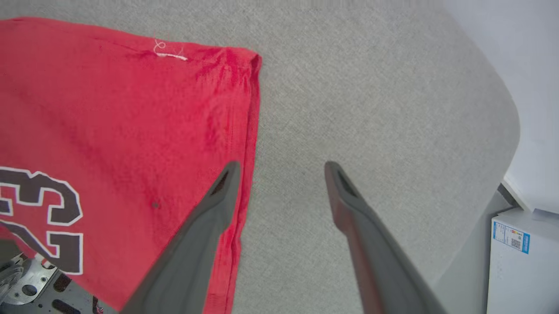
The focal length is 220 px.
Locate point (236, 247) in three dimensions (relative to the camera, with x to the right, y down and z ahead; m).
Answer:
(-0.044, 0.095, 0.221)

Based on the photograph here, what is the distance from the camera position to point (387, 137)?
24.2 centimetres

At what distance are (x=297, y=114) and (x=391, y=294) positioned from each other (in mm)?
177

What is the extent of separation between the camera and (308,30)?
8.27 inches

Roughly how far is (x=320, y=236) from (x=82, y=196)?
233 mm

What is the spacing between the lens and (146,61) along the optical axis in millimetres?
181

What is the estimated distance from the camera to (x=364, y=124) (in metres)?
0.233

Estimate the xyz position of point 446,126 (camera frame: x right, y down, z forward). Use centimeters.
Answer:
(21.0, -3.6, 26.3)

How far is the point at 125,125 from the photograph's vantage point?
18.4cm

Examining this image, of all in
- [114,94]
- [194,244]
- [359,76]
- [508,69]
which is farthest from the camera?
[508,69]

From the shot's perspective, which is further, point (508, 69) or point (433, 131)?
point (508, 69)

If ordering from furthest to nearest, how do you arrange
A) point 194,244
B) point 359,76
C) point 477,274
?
point 477,274 → point 359,76 → point 194,244

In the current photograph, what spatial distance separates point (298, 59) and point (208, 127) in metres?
0.110

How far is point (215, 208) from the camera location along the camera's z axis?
0.262 ft

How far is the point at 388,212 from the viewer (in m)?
0.255

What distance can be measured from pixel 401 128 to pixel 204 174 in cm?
22.1

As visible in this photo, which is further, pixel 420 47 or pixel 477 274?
pixel 477 274

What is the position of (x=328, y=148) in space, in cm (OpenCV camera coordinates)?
(5.3, -0.7, 22.6)

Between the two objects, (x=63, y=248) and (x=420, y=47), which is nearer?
(x=63, y=248)

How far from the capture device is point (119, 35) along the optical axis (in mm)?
175

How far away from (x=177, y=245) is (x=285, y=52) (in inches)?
7.60

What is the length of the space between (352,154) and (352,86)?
72 mm

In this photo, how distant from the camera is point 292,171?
0.725ft
